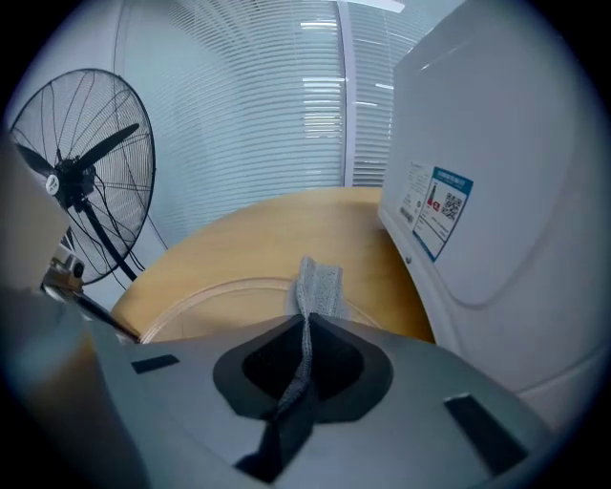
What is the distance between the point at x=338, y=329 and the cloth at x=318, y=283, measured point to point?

About 5.2 cm, straight-line.

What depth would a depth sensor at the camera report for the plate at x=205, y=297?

Maybe 13.6 cm.

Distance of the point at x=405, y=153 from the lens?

The depth is 13.3 cm.

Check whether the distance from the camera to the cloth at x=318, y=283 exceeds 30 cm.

no

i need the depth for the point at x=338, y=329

Looks like 7.6 cm.

